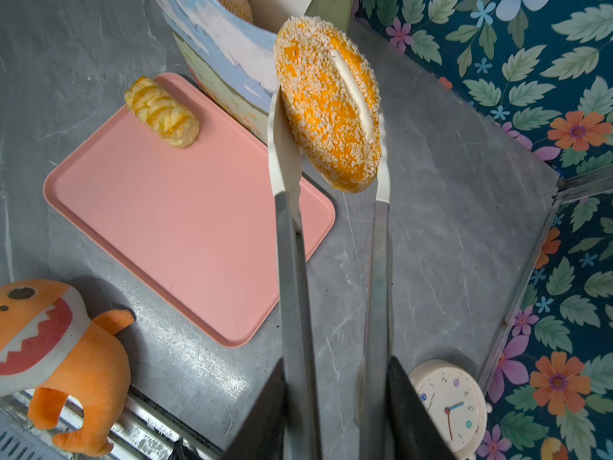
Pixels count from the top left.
Operator: Judging by depth only, is pixel (579,203) nearer to the viewer than pixel (142,352)? True or false?
Robot: false
Operator: Depth check: is pixel (170,63) in front of pixel (347,104) from the camera's point of view? True or false?
Robot: false
Operator: What's the camera depth reading for pixel (292,49)? Tell me briefly.
Robot: I'd estimate 14 cm.
Operator: Guess how far pixel (184,444) is from the lens. Tell me briefly.
Robot: Estimated at 40 cm.
Operator: Tell me the distance from the viewpoint to pixel (525,394). Tell me briefly.
Robot: 40 cm.
